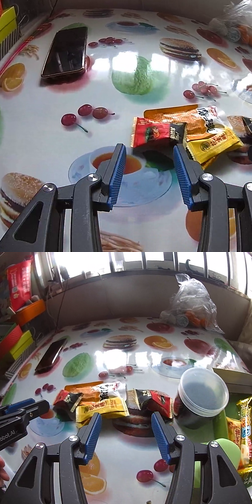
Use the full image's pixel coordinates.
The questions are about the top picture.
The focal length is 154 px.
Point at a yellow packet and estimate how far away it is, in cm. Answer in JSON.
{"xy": [217, 145], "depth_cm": 16.4}
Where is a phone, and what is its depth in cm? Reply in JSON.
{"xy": [66, 55], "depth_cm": 22.7}
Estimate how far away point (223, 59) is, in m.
0.317
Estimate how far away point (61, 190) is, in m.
0.067
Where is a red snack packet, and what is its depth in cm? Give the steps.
Position in the image: (158, 135)
Endpoints: (132, 132), (184, 137)
Apparent size = sqrt((184 - 132)^2 + (137 - 132)^2) = 52 px
Actual size ≈ 6.0 cm
Distance = focal length * actual size / apparent size = 154 * 6.0 / 52 = 17.8 cm
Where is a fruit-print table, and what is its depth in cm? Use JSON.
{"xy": [50, 141], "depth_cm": 15.3}
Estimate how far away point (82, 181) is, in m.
0.072
